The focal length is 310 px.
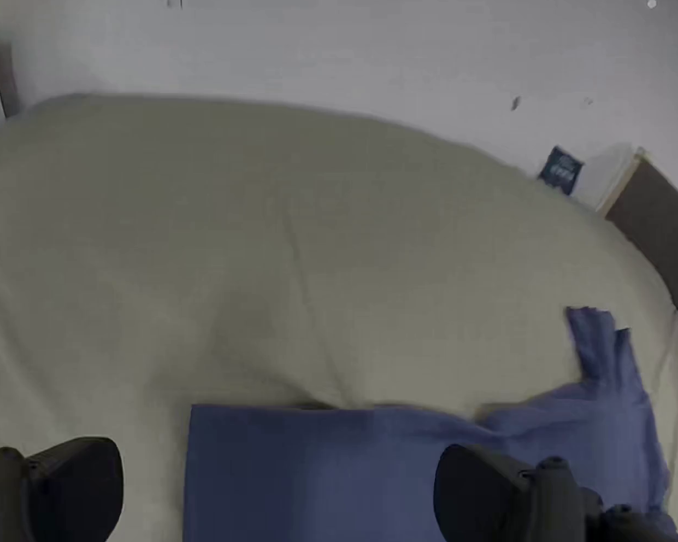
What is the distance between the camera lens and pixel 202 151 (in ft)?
1.405

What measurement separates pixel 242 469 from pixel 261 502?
2.5 centimetres

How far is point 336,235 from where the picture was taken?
0.348 meters

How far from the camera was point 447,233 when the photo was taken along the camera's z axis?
1.381 feet

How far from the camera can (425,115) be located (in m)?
0.814

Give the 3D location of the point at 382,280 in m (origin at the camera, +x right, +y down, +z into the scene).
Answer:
(0.044, 0.009, 0.315)

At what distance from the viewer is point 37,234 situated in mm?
234

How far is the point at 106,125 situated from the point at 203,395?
0.595m

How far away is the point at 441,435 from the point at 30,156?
717 millimetres

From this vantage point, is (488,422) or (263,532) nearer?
(263,532)

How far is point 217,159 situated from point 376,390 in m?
0.381

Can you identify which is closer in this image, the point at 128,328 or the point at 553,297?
the point at 128,328

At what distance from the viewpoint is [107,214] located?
28.2cm

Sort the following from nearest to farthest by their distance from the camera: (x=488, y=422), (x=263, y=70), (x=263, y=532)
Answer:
(x=263, y=532), (x=488, y=422), (x=263, y=70)

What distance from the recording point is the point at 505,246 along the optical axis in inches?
17.90

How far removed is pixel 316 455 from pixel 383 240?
0.824ft

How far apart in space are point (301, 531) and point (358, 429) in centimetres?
8.1

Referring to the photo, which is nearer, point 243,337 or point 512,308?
point 243,337

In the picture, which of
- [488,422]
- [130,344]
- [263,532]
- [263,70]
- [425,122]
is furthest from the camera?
[425,122]

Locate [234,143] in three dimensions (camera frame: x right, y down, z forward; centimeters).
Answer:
(-16.4, -21.4, 46.6)

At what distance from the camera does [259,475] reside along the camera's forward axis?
0.161 metres

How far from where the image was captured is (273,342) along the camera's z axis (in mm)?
232

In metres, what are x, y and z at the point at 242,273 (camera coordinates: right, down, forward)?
(-0.087, 0.001, 0.273)
